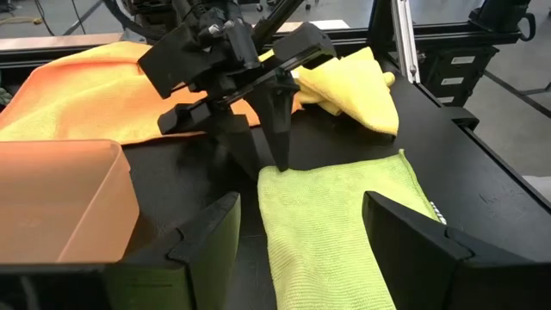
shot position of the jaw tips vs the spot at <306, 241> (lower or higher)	higher
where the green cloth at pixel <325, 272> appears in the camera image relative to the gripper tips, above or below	below
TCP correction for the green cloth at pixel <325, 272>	right: 24 millimeters, down: 89 millimeters
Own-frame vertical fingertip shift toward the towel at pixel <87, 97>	up
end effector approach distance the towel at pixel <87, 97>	221 millimeters
